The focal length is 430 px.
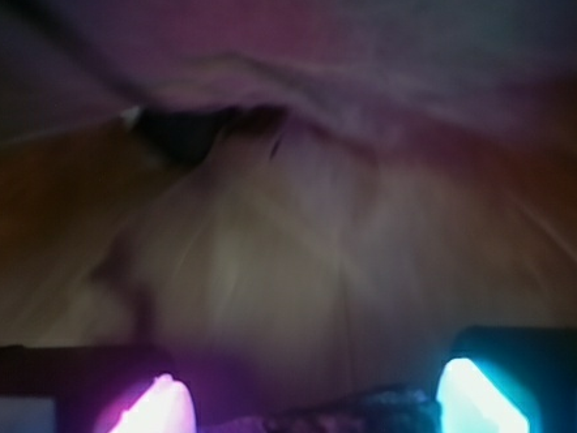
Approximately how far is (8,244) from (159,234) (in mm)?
36

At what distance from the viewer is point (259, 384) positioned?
3.56 inches

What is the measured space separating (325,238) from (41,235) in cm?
6.6

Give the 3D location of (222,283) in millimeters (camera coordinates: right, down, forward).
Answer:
(-15, 15, 97)

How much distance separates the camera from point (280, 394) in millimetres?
90

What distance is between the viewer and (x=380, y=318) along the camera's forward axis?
0.094 meters

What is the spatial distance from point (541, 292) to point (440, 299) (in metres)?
0.023

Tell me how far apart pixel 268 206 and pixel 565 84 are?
83mm

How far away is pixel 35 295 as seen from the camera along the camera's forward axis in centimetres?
9.7

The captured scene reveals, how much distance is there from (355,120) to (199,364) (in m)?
0.067

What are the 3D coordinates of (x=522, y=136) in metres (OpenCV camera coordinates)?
(0.058, -0.020, 0.103)

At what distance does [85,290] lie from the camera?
97 millimetres

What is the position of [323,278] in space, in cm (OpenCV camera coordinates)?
(0.8, 1.4, 9.6)

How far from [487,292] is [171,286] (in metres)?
0.071

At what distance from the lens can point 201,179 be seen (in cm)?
10.2

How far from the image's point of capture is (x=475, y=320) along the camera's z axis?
93 mm

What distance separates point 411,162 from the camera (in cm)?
10.2

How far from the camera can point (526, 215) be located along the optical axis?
9.8cm
